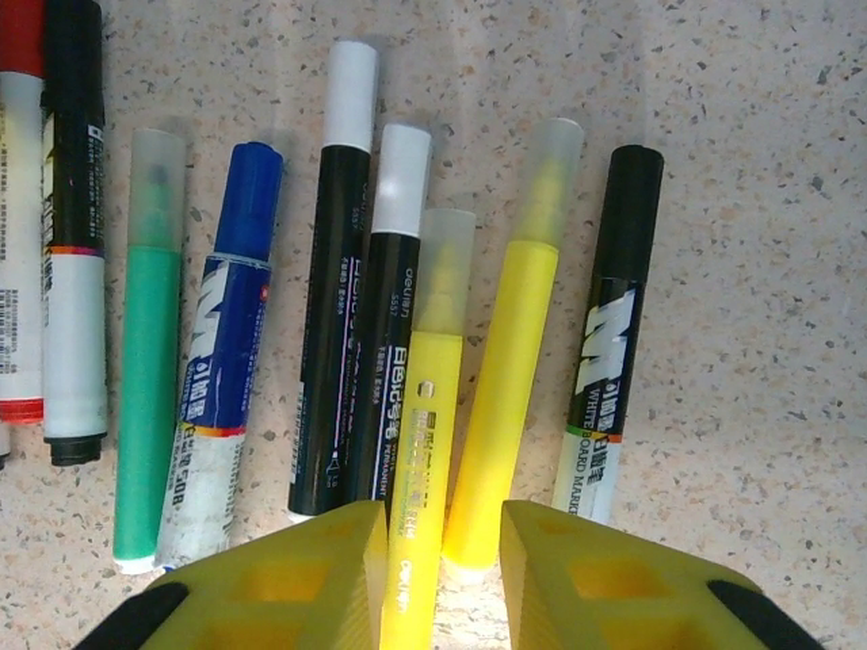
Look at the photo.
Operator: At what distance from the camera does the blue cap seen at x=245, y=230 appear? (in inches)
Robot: 6 in
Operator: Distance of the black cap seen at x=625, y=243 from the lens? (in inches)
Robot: 6 in
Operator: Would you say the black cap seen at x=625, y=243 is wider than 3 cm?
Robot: Nope
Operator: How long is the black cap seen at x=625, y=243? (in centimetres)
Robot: 4 cm
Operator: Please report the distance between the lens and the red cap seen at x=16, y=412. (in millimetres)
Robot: 159 mm
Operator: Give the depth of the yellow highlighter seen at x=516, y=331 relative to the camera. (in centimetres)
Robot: 15 cm
